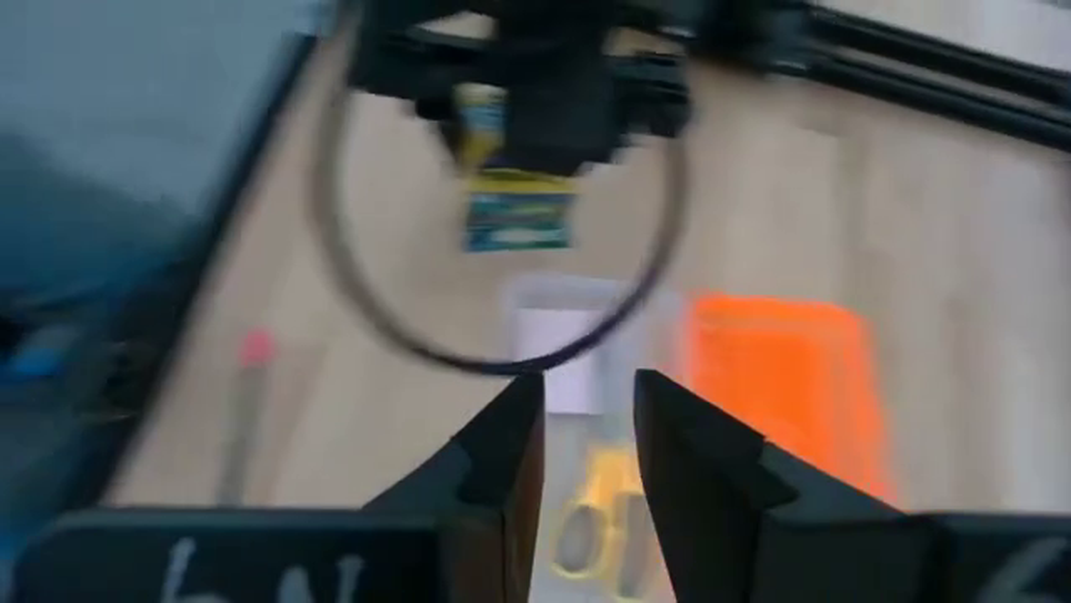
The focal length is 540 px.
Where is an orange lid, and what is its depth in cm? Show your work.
Pixel: (778, 367)
Edge pixels: (689, 314), (882, 415)
Size in the image = sqrt((882 - 689)^2 + (415 - 314)^2) = 218 px
Physical size ≈ 17.1 cm
Depth = focal length * physical size / size in the image = 540 * 17.1 / 218 = 42.4 cm
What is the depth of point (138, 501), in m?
0.346
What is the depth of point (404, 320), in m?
0.402
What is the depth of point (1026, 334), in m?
0.462
